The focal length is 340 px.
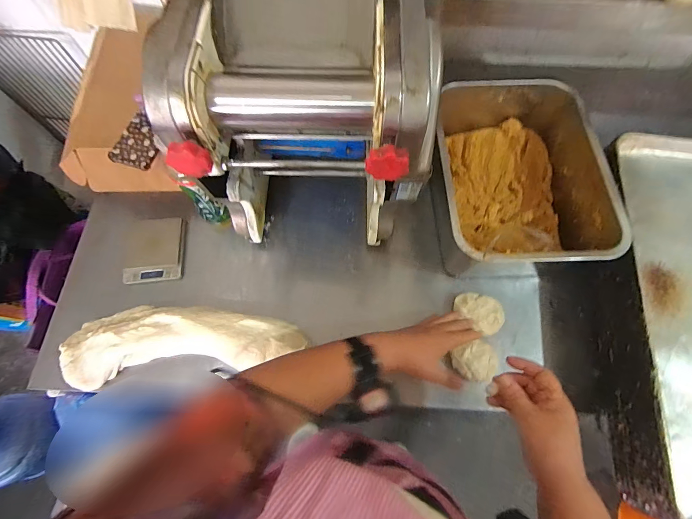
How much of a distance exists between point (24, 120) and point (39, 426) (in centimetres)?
90.9

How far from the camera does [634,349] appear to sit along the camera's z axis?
19.42 inches

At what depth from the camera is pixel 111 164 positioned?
61.4cm

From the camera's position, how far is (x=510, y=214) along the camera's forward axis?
24.84 inches

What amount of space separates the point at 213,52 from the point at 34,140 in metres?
1.091

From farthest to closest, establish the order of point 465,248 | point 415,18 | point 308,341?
1. point 308,341
2. point 465,248
3. point 415,18

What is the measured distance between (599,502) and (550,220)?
1.398 ft

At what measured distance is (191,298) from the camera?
0.641m

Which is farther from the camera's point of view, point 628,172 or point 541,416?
point 628,172

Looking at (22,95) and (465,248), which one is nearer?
(465,248)

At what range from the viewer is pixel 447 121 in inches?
28.36

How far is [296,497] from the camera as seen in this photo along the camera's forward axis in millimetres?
256

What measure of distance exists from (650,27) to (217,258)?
1.108 m

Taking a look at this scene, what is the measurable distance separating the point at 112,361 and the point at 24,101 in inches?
39.81

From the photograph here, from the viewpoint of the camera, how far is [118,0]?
32.5 cm

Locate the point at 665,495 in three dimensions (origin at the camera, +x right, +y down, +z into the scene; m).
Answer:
(0.402, 0.296, 0.424)

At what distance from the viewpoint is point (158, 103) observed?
0.337m

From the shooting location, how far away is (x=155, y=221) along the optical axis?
0.663 meters

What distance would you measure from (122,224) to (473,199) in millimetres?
673

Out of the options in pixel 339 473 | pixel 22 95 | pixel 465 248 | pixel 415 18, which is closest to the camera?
pixel 339 473

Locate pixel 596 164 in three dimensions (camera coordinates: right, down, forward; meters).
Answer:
(0.406, -0.155, 0.547)

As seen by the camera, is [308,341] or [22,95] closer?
[308,341]

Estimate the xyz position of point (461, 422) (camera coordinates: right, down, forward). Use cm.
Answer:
(42.3, 59.9, 124.0)
